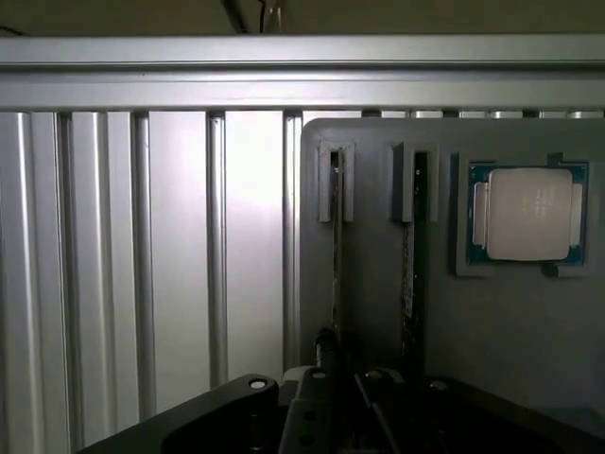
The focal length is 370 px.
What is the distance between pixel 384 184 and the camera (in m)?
0.179

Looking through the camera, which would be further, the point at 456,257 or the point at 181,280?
the point at 181,280

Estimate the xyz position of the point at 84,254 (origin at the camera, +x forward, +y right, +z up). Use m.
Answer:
(0.196, -0.115, -0.013)

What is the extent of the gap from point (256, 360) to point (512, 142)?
6.63 inches

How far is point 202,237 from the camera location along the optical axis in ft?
0.636

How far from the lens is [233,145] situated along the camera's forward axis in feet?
0.625

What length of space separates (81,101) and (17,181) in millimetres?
55

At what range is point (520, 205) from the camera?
16.6 centimetres

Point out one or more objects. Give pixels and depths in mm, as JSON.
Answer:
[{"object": "holder", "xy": [378, 311], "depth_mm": 183}]

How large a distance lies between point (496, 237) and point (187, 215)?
15.0 cm

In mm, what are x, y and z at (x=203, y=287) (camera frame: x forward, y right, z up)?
(195, -52, -29)

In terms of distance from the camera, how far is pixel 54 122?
19.1 cm

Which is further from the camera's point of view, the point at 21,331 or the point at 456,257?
the point at 21,331

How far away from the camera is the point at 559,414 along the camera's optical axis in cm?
18.0

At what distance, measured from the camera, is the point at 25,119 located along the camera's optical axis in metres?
0.191

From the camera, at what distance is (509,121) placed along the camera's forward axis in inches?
7.00

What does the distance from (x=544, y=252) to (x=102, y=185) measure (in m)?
0.218
